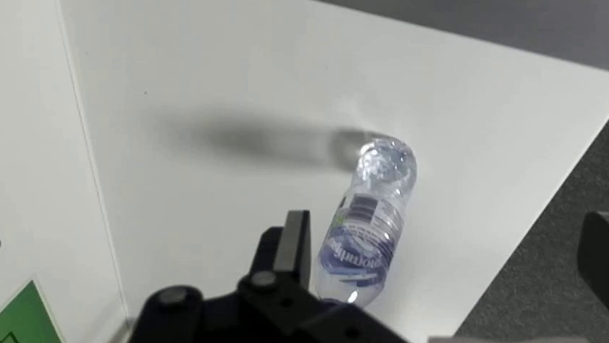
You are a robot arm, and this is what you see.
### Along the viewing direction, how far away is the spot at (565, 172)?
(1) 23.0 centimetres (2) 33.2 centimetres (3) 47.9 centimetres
3

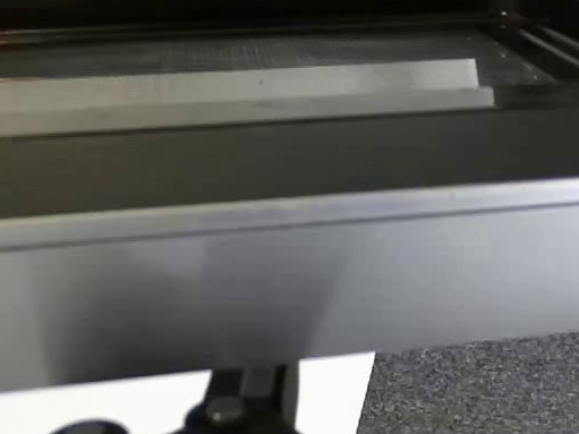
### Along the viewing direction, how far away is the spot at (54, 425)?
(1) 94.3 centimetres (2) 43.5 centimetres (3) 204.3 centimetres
2

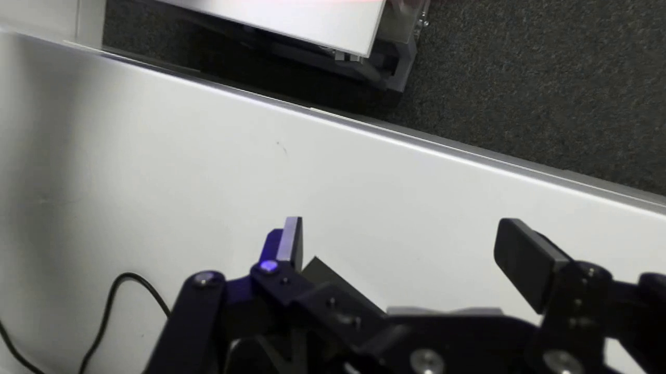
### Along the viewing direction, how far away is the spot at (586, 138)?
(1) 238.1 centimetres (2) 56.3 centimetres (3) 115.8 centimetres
3

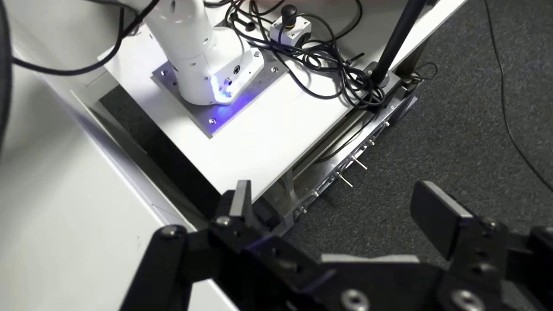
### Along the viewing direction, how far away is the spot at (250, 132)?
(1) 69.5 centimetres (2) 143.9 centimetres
1

